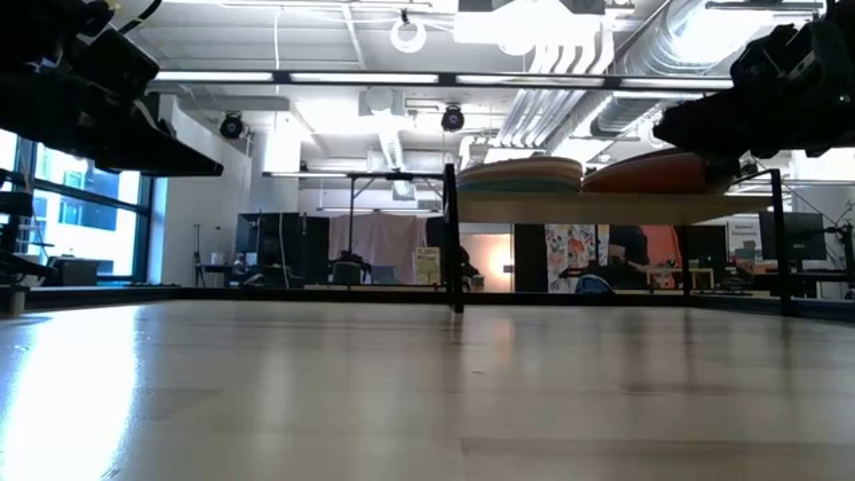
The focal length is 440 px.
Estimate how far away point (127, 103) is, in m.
0.36
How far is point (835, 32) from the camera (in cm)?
32.2
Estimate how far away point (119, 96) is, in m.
0.40
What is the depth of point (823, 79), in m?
0.31
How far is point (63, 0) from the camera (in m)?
0.38
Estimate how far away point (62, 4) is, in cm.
37.8
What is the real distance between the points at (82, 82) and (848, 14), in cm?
63.5
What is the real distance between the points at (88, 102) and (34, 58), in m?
0.07
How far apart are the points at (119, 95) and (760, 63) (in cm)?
60.3
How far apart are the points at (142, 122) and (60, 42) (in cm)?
11.5
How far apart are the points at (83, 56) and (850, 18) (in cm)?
67.1
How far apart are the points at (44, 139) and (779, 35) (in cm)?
60.0
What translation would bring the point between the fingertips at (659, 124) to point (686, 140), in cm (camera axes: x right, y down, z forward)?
2.8, 1.5, 0.4
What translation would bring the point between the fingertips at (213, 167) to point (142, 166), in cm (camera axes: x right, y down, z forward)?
-4.2, 0.5, -4.0
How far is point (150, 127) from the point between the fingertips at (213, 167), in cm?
6.0
